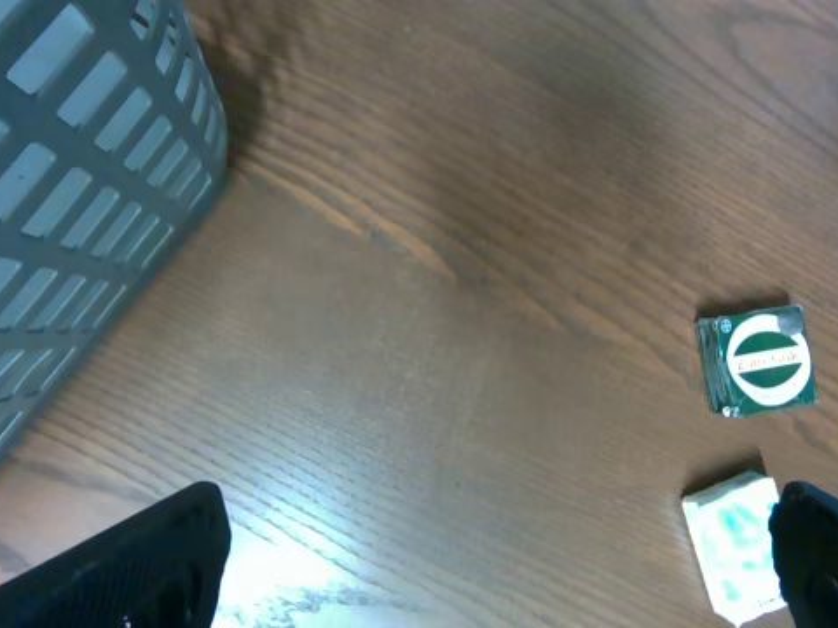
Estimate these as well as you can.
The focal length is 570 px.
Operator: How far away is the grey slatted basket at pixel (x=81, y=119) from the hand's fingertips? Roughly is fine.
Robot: Roughly 176mm.
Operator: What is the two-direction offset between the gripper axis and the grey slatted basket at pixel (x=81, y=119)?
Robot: Left 127mm / up 51mm.
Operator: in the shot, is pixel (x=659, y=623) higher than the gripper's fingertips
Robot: No.
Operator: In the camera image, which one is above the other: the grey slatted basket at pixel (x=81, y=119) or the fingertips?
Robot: The grey slatted basket at pixel (x=81, y=119).
